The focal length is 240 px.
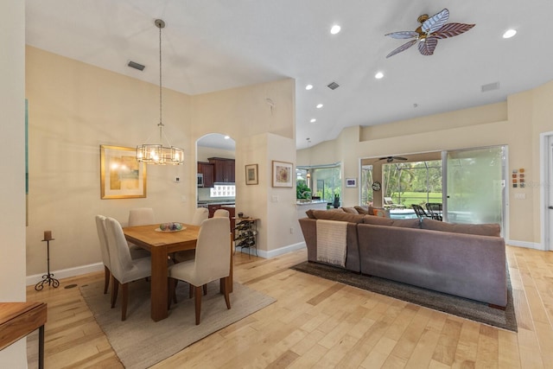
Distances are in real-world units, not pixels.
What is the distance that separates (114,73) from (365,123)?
6497mm

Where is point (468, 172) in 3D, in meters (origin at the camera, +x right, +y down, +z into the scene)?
(4.70, -0.30, 5.83)

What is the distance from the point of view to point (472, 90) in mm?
5156

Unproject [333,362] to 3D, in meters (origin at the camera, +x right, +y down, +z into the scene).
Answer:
(0.44, 1.36, 1.82)

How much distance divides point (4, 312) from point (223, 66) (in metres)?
4.10

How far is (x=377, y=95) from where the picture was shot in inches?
220

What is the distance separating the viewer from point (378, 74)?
15.5 feet

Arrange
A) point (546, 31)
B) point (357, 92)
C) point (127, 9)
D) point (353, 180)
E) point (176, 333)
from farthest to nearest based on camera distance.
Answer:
point (353, 180) → point (357, 92) → point (546, 31) → point (127, 9) → point (176, 333)

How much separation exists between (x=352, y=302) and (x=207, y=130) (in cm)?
426

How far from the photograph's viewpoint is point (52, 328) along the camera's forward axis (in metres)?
2.25

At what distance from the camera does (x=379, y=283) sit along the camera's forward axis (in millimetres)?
3244

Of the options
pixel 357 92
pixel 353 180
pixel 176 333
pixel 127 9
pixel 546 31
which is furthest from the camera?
pixel 353 180

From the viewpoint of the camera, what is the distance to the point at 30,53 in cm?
335

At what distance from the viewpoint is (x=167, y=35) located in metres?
3.32

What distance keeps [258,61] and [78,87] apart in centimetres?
288

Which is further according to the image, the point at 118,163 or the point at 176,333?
the point at 118,163

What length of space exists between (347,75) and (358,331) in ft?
14.4

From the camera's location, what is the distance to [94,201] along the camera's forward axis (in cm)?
389

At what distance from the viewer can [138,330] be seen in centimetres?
222

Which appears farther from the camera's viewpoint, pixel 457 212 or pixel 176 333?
pixel 457 212

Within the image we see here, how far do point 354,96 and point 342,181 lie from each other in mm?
3107

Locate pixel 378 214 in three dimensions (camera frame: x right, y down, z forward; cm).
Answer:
(215, 63, 500)

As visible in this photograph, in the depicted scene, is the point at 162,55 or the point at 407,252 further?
the point at 162,55
